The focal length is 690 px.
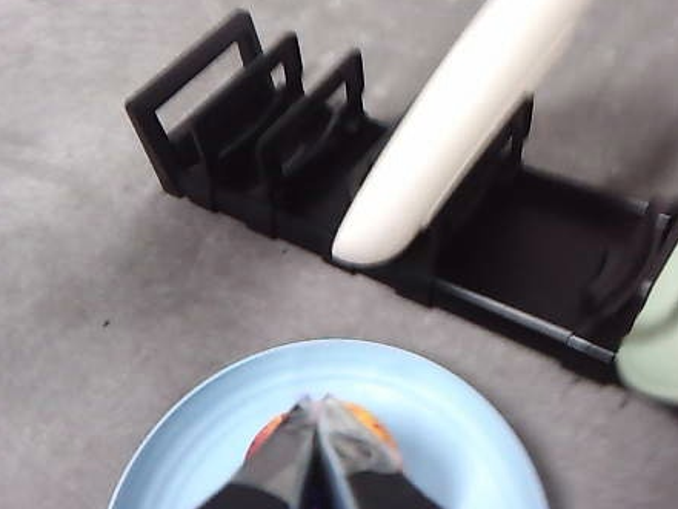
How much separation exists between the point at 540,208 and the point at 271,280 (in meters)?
0.171

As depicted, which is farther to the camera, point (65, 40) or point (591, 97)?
point (65, 40)

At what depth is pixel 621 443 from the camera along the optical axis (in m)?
0.334

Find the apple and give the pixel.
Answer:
[377, 428]

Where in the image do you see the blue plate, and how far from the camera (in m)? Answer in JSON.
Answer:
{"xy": [183, 463], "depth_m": 0.347}

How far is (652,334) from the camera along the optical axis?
34.6 centimetres

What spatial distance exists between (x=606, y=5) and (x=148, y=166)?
0.377 meters

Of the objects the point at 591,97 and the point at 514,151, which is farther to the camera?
the point at 591,97

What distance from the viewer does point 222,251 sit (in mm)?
454

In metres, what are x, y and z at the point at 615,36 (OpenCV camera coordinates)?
(0.206, -0.163, 0.535)

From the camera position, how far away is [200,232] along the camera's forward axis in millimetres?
468

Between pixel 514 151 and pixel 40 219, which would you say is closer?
pixel 514 151

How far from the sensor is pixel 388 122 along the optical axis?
1.684 feet

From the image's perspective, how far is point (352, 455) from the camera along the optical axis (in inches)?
4.08

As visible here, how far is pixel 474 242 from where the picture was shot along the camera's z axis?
1.374 ft

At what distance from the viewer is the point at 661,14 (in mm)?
543

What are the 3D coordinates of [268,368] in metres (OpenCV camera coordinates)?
(-0.038, 0.061, 0.366)

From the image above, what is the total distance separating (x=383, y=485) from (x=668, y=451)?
0.283 meters

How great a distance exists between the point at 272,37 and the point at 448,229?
12.32 inches
